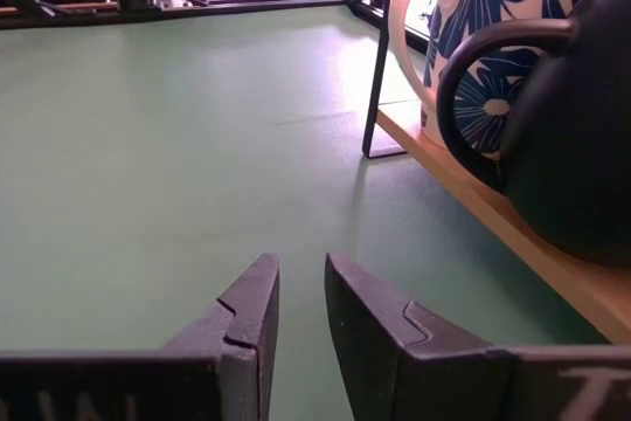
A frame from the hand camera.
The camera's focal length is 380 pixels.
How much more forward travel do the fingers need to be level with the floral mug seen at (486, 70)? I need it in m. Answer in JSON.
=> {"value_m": 0.123}
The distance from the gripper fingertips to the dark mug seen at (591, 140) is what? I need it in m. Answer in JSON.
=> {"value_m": 0.124}
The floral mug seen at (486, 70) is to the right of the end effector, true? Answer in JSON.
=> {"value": true}
